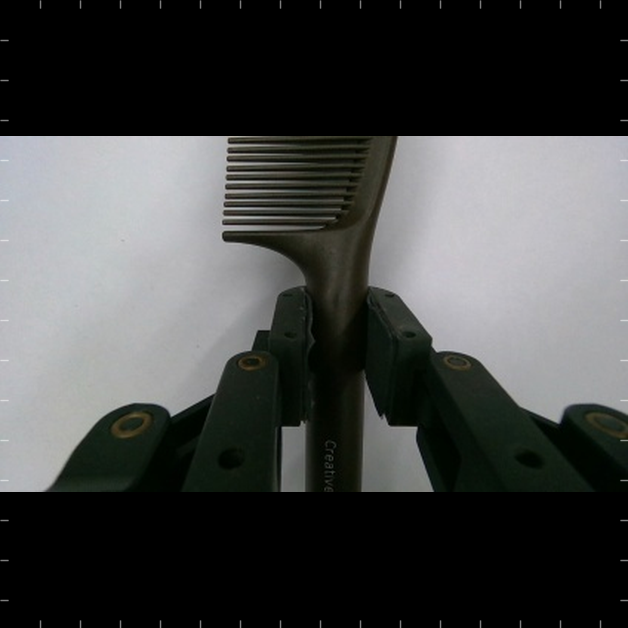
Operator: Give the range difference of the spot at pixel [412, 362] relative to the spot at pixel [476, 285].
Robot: about -2.1 inches
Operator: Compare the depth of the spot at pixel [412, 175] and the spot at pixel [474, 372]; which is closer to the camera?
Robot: the spot at pixel [474, 372]
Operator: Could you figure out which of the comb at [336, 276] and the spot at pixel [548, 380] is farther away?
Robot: the spot at pixel [548, 380]
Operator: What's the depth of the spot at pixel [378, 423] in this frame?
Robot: about 5.0 inches
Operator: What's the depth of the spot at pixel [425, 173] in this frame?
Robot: about 5.1 inches
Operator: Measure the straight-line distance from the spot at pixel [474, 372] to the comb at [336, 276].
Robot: about 1.6 inches
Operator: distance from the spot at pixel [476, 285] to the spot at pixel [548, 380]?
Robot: about 1.9 inches
